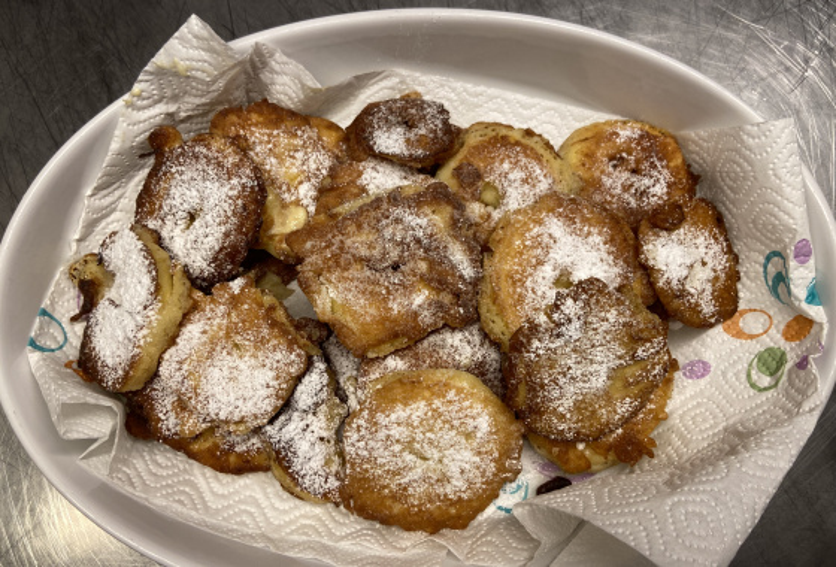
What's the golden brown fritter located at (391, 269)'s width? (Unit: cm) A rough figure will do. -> 8
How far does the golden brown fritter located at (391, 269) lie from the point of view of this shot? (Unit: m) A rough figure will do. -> 0.38
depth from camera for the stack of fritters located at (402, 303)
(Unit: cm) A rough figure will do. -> 37
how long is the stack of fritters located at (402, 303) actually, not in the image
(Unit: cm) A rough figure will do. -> 28
